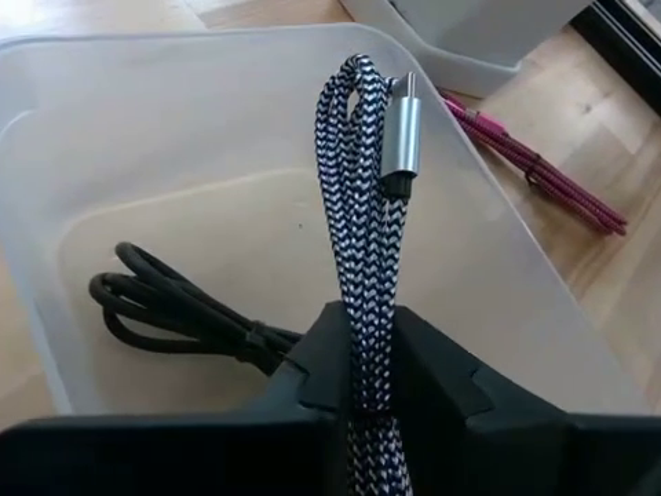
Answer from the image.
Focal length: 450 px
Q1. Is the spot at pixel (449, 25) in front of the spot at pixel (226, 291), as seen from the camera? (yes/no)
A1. no

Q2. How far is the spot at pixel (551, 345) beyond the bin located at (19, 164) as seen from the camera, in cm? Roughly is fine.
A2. about 5 centimeters

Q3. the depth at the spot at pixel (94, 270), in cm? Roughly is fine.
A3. about 15 centimeters

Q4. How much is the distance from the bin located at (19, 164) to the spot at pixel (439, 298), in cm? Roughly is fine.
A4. about 17 centimeters

